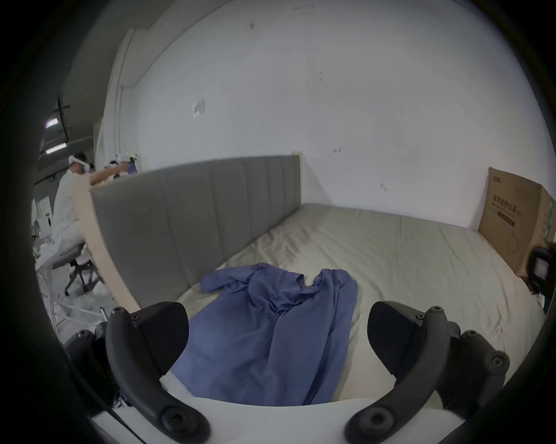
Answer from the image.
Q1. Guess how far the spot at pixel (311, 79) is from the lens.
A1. 33.7in

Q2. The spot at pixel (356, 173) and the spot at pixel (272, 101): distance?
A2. 32.5in

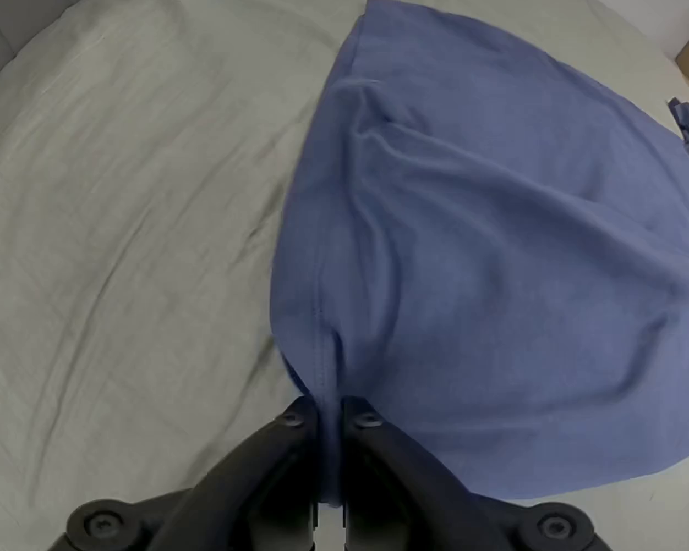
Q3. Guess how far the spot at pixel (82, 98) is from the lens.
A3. 6.1in

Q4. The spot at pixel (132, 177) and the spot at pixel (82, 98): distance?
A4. 4.7in

